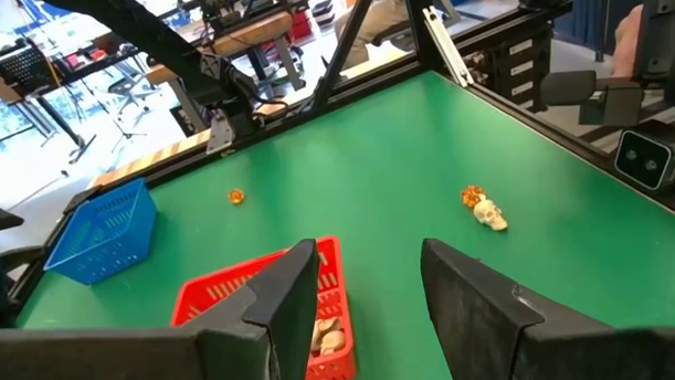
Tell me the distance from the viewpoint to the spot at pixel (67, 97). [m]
3.39 meters or so.

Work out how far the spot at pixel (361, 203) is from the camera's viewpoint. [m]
Somewhere near 0.42 meters.

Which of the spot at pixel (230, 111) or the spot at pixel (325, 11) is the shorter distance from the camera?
It looks like the spot at pixel (230, 111) is nearer.

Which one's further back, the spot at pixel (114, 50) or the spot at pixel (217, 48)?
The spot at pixel (114, 50) is more distant.

